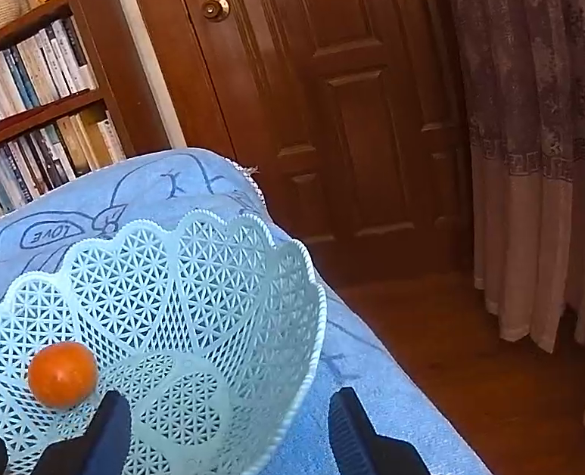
The distance of the surface at column 441, row 215 from the surface at column 129, row 16 is about 1.072 metres.
The distance of the surface at column 421, row 196 from the surface at column 445, row 377 is about 0.540 metres.
The distance of the surface at column 581, row 184 from the surface at column 48, row 92 is about 1.288 metres.
The image puts the surface at column 445, row 377 at a depth of 1.064 metres.
Weighing the surface at column 48, row 92 against the surface at column 390, row 201 for camera distance, the nearer is the surface at column 48, row 92.
In this image, the depth of the surface at column 441, row 215 is roughly 1.370 metres.
Of the surface at column 581, row 184 and the surface at column 129, row 16, the more remote from the camera is the surface at column 129, row 16.
